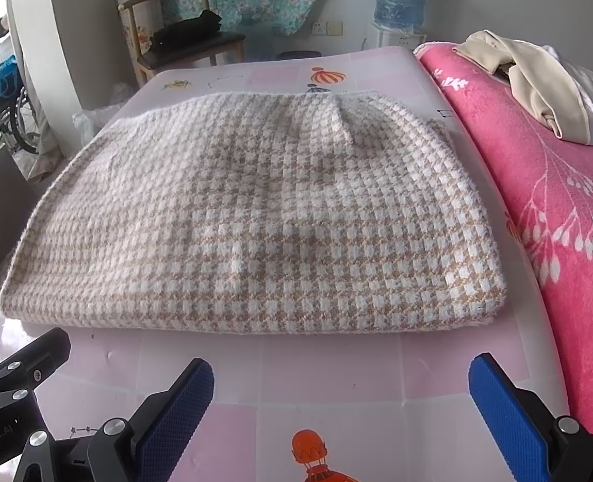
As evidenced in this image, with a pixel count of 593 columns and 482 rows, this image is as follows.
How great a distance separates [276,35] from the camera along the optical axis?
1.522 m

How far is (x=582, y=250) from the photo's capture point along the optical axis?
203 millimetres

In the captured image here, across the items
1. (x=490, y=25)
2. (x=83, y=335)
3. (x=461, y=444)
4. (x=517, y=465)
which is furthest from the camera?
(x=490, y=25)

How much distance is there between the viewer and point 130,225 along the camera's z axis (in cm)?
24.8

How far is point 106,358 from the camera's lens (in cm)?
21.7

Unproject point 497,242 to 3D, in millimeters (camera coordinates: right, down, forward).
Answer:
(174, -3, 237)

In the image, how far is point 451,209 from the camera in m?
0.227

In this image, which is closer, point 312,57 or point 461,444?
point 461,444

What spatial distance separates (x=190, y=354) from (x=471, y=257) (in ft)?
0.715

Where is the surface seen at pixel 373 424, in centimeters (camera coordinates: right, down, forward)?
(4.7, 11.8, 17.6)

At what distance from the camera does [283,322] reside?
202mm

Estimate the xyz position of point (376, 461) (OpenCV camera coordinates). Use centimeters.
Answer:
(4.7, 13.7, 15.9)

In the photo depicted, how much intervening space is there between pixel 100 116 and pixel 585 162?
1731mm

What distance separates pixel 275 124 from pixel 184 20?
3.986 feet

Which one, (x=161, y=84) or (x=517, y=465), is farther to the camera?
(x=161, y=84)

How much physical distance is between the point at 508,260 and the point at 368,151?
15.9 cm

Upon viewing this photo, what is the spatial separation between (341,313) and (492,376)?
0.125 metres

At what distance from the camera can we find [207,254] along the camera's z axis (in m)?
0.220

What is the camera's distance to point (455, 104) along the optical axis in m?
0.421

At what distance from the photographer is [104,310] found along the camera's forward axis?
0.690 ft

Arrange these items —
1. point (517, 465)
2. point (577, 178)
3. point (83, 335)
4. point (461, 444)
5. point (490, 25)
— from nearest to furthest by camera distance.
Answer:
point (517, 465) < point (461, 444) < point (83, 335) < point (577, 178) < point (490, 25)

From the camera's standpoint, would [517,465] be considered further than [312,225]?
No

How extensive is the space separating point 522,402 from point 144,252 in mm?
245
